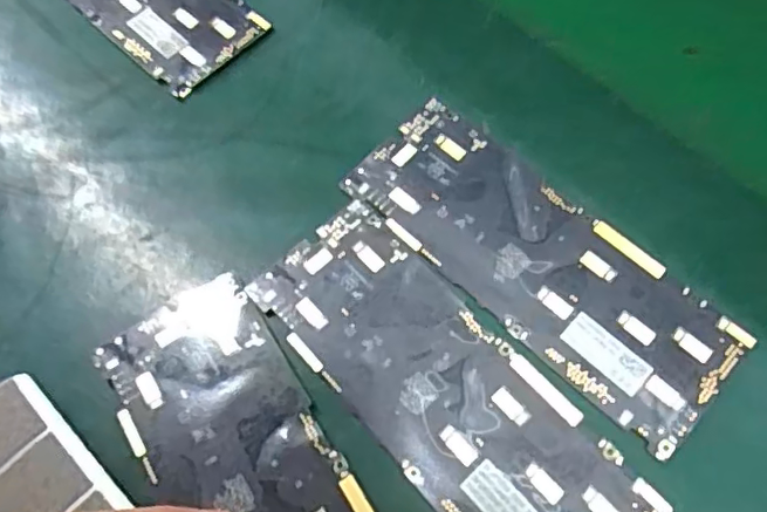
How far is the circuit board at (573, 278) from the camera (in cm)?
20.3
